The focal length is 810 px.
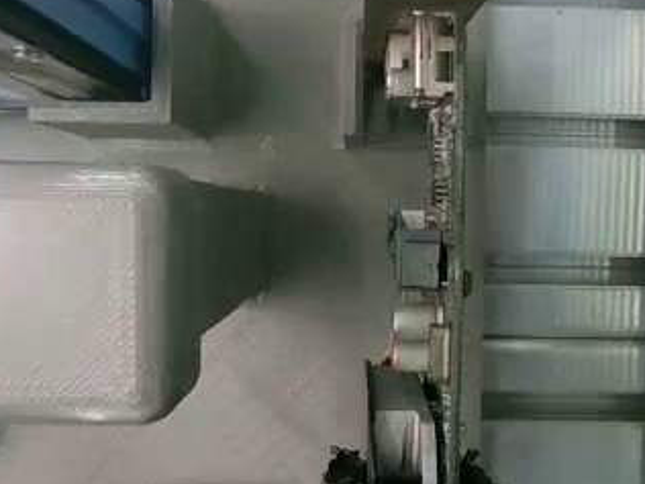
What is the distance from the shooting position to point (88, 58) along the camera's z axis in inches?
6.37

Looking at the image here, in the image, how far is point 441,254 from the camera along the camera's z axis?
0.145 meters

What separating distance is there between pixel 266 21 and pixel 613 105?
3.99 inches

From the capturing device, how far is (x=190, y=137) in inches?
8.53

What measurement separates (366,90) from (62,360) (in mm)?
121

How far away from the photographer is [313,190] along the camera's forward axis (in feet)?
0.742

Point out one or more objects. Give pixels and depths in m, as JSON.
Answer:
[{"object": "gpu", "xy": [437, 254], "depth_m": 0.145}]

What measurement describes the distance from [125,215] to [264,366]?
14.8 centimetres

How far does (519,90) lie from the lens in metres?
0.227

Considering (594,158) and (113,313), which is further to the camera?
(594,158)

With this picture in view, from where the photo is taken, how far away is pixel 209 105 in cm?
21.6

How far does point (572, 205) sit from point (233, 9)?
111 mm

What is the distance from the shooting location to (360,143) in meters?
0.213

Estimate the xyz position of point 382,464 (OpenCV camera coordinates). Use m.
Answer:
(0.010, 0.037, 0.134)

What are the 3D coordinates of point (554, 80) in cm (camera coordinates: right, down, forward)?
(6.6, -4.6, 22.7)

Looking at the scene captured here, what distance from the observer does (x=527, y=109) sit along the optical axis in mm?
227

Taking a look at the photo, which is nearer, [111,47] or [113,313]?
[113,313]

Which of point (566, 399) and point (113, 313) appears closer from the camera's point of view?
point (113, 313)
